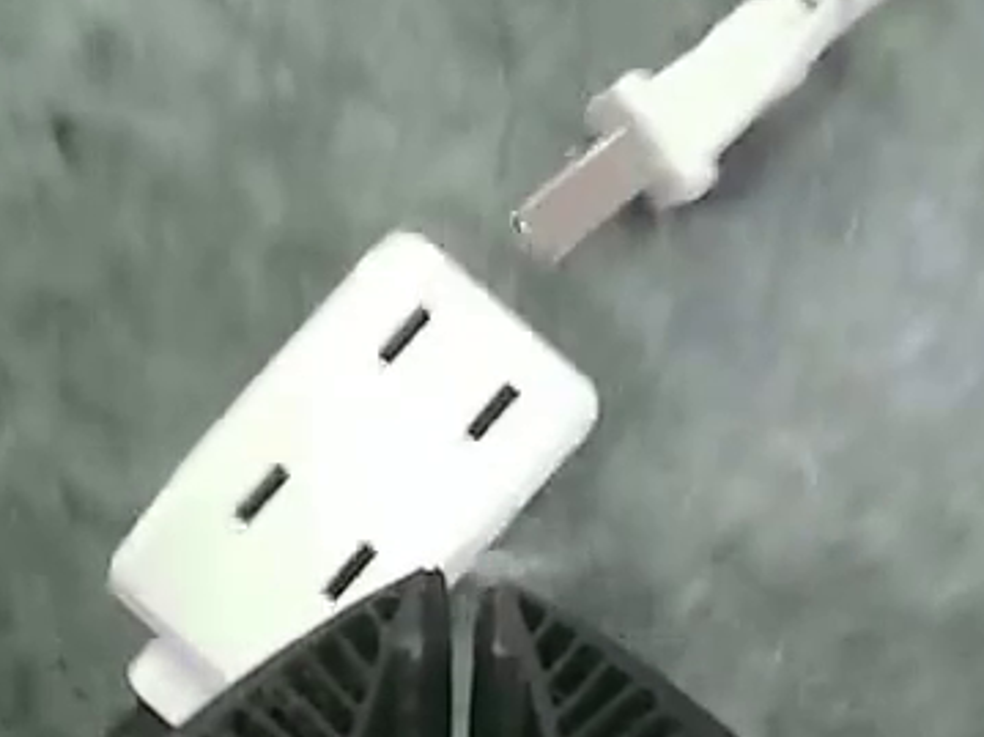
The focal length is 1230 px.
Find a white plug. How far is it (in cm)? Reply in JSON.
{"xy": [412, 417], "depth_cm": 12.6}
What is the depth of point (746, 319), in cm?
14.7
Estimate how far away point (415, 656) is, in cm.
11.1
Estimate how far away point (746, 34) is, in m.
0.130
